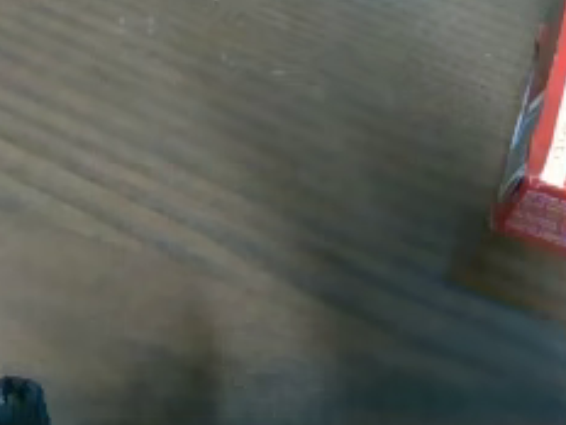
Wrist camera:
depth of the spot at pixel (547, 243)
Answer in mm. approximately 202 millimeters
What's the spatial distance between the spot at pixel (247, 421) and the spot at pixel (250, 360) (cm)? approximately 1.4 centimeters
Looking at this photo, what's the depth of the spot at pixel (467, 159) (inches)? approximately 8.5 inches
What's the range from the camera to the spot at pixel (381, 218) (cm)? approximately 20.9 centimeters
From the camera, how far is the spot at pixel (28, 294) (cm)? approximately 19.8 centimeters
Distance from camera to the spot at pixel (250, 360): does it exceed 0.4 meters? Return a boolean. false
